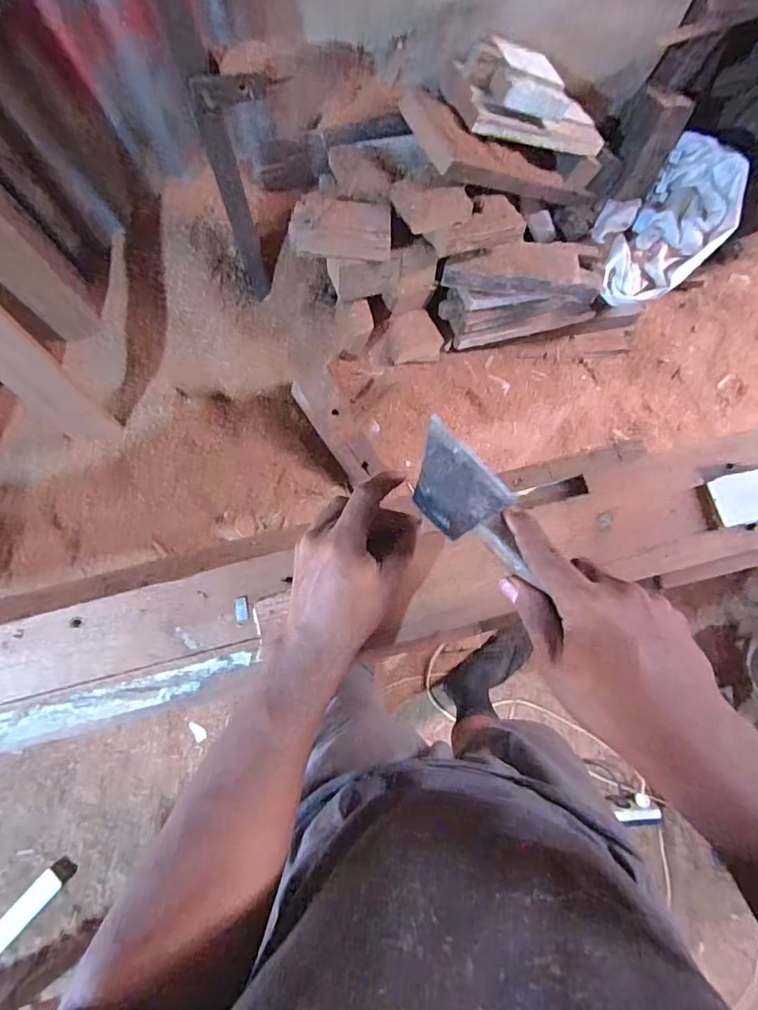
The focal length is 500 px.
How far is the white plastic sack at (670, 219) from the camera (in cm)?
116.0
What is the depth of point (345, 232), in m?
0.939
